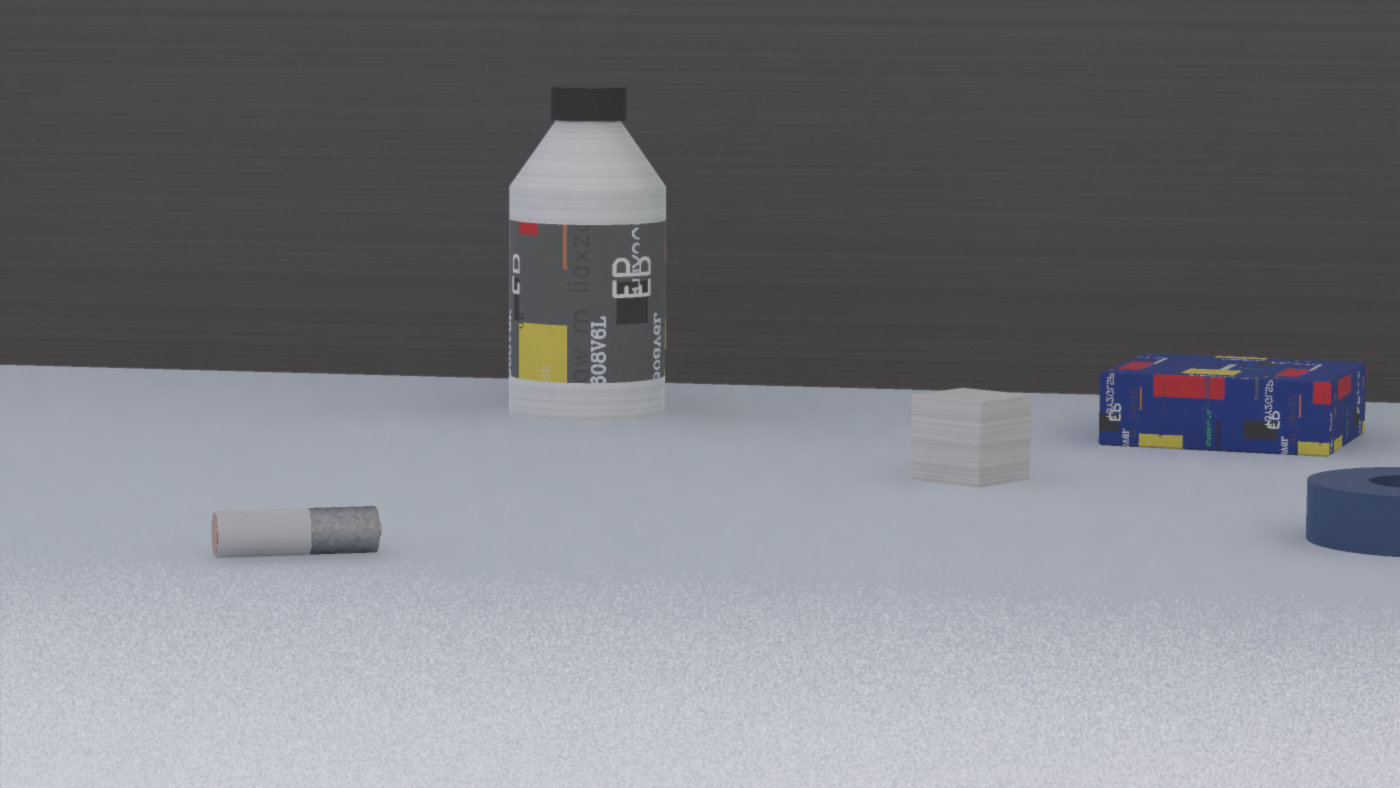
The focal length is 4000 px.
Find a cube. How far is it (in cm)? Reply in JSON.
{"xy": [970, 437], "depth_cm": 138.6}
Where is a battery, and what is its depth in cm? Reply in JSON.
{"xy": [295, 531], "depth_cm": 121.8}
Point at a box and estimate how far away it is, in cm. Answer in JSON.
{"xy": [1233, 404], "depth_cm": 148.3}
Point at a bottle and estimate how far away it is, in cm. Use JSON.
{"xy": [587, 268], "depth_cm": 155.3}
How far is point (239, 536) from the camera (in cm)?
121.4
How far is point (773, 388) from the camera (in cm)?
167.7
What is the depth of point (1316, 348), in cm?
178.8
